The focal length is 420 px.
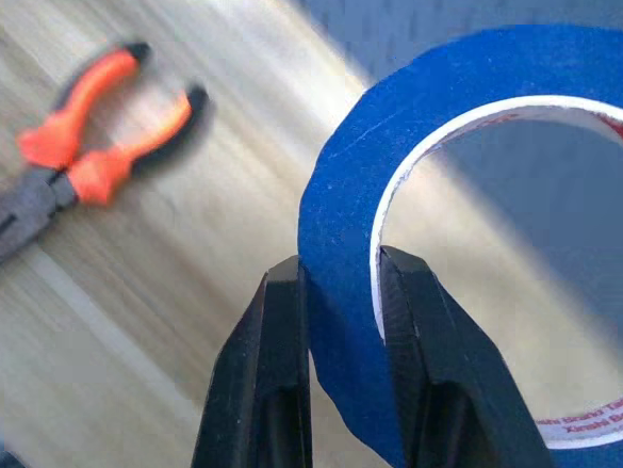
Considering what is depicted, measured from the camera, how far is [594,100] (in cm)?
9.4

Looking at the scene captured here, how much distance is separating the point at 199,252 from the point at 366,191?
0.138m

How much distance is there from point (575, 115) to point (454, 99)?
0.028m

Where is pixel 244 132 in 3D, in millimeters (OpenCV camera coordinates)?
(-39, -59, 242)

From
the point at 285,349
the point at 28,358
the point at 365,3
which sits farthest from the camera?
the point at 365,3

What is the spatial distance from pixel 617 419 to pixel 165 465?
168 mm

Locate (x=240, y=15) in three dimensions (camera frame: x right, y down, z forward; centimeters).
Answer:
(-4.4, -13.6, 25.8)

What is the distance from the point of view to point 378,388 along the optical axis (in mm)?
88

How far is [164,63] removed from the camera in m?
0.230

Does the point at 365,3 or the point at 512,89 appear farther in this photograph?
the point at 365,3

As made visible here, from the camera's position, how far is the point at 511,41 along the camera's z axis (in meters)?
0.097

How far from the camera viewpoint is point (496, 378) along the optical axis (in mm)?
62

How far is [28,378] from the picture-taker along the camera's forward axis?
16.7 cm

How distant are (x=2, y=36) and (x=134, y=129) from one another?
0.074m

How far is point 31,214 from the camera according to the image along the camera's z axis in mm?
173

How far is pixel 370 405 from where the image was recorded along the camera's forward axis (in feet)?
0.288

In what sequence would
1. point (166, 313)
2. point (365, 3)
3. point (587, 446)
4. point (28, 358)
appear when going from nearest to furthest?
point (587, 446), point (28, 358), point (166, 313), point (365, 3)

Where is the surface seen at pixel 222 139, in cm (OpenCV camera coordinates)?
(-5.0, -5.3, 23.5)

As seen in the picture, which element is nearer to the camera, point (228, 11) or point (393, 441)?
point (393, 441)

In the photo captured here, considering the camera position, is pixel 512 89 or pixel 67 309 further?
pixel 67 309

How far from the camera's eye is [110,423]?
0.578ft

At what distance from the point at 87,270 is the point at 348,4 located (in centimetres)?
20.9
